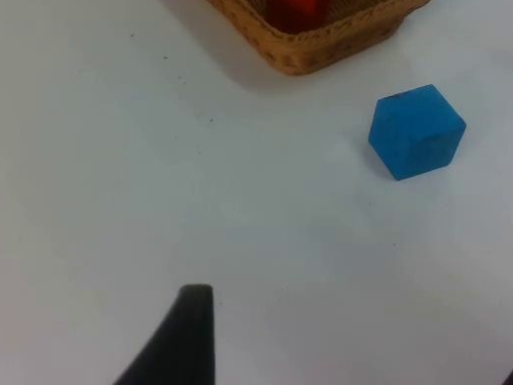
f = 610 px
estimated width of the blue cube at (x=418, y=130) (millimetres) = 72
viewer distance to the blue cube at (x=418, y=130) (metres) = 0.464
